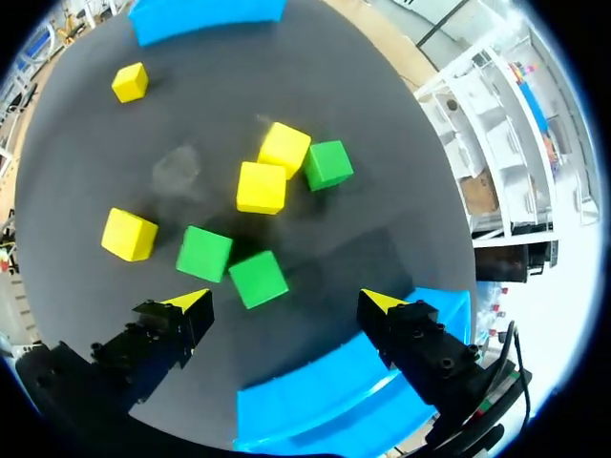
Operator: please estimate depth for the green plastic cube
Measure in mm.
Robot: ~119 mm.
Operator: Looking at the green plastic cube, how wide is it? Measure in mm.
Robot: ~30 mm.
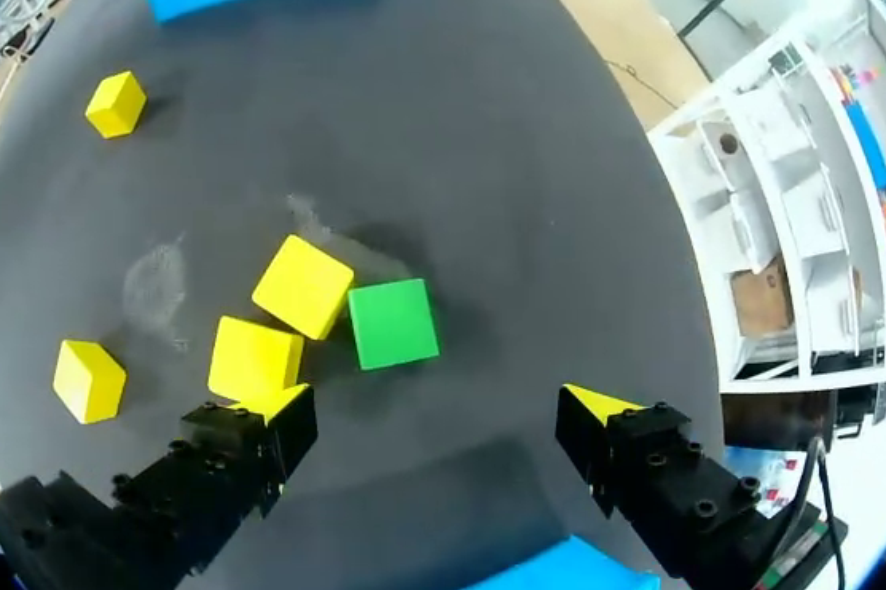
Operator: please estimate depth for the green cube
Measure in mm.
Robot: ~118 mm.
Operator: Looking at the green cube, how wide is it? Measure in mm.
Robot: ~29 mm.
